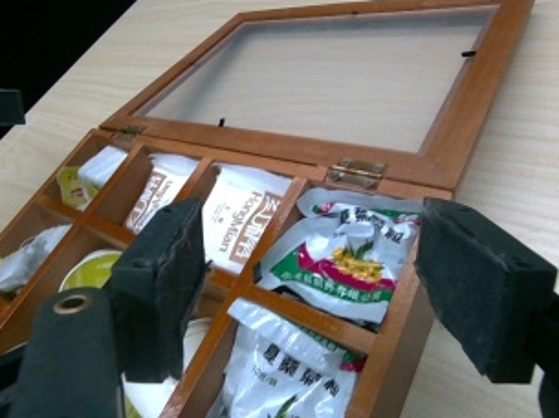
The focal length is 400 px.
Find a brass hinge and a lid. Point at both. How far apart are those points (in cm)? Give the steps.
Brass hinge: pixel (356, 173), depth ≈ 18.1 cm
Lid: pixel (356, 81), depth ≈ 29.4 cm
Offset in the image plane ≈ 7.8 cm
Depth offset = 29.4 − 18.1 = 11.3 cm
Total distance = √(offset in the image plane² + depth offset²) = √(7.8² + 11.3²) = 13.7 cm
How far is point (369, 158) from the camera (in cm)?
18.6
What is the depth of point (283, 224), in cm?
18.1
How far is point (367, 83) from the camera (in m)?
0.288
